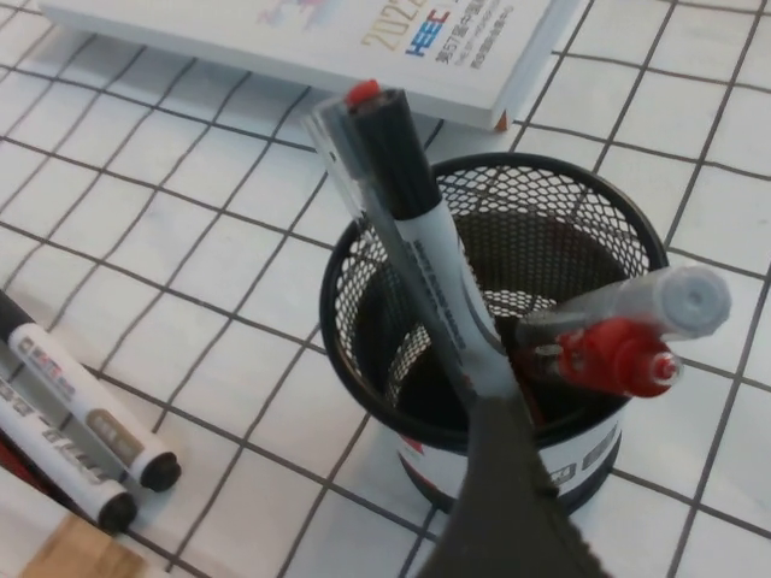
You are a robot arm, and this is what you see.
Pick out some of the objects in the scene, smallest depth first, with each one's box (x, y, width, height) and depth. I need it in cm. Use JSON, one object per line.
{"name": "clear plastic pen", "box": [517, 265, 214, 82], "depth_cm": 13.2}
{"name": "red pen", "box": [514, 318, 168, 79], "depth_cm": 13.6}
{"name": "clear plastic pen", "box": [302, 99, 170, 303], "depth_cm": 19.2}
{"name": "black mesh pen holder", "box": [320, 153, 349, 359], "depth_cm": 23.2}
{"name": "white book", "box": [37, 0, 541, 129], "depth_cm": 32.8}

